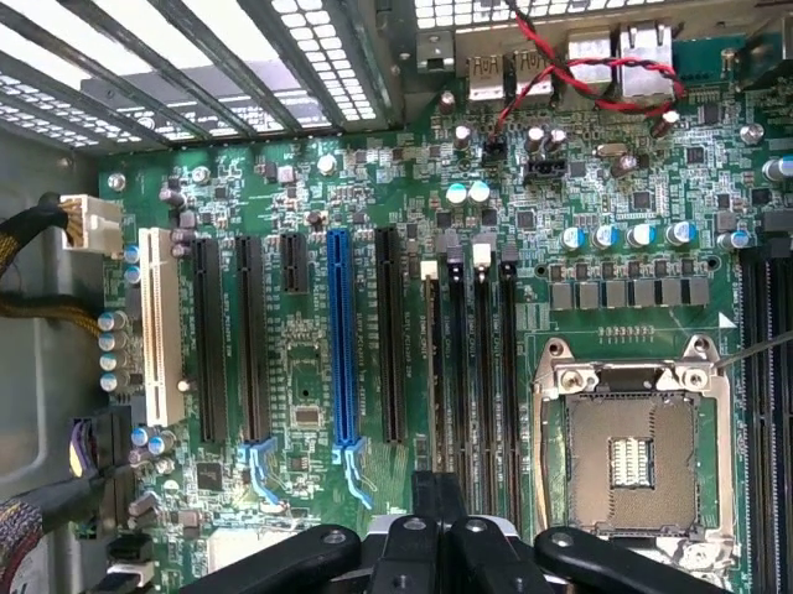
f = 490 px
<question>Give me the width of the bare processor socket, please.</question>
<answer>Approx. 48 mm</answer>
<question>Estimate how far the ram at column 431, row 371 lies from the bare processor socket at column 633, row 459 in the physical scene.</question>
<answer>Approx. 89 mm</answer>
